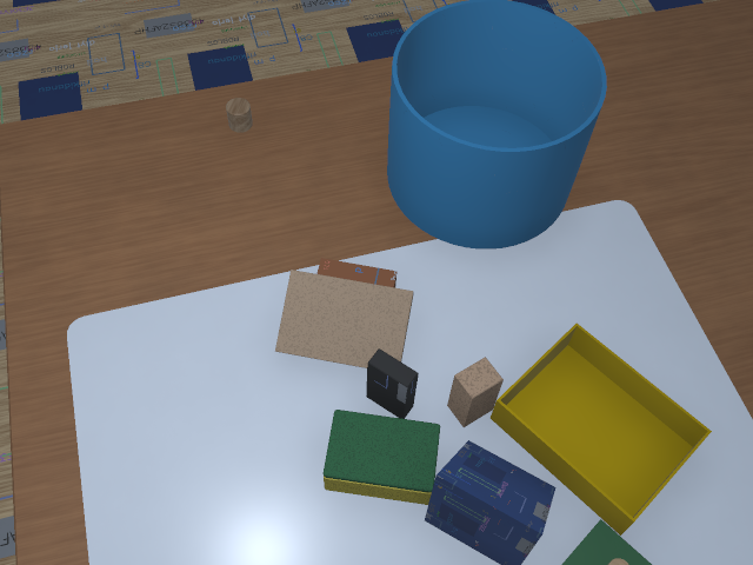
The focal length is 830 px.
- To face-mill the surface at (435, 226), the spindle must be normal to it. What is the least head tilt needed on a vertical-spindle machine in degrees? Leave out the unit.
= 89
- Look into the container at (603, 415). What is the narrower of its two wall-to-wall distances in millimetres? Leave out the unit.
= 108
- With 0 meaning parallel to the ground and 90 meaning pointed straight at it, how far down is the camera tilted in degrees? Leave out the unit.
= 58
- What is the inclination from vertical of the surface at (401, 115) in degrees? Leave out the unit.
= 0
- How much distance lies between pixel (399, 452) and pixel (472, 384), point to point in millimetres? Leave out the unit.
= 85
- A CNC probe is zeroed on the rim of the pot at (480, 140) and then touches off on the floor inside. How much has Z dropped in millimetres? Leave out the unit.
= 146
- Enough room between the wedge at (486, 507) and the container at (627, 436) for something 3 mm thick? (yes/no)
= Yes.
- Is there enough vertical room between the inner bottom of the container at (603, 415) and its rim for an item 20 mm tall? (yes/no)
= Yes.
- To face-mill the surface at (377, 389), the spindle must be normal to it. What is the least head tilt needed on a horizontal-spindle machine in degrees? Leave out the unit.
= 0
